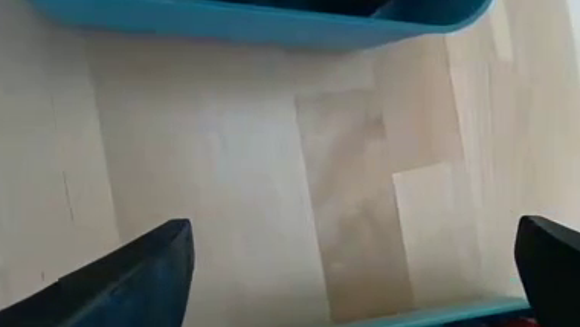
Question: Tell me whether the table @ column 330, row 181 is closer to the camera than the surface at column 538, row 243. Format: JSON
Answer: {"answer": false}

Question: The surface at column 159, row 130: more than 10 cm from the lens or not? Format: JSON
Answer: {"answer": true}

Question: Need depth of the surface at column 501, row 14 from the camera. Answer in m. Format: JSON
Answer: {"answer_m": 0.295}

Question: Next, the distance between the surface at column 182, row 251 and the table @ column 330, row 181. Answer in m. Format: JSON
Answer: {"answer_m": 0.172}

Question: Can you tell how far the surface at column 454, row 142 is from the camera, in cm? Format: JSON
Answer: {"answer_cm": 28.3}

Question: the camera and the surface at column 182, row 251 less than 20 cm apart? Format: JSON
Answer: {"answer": true}

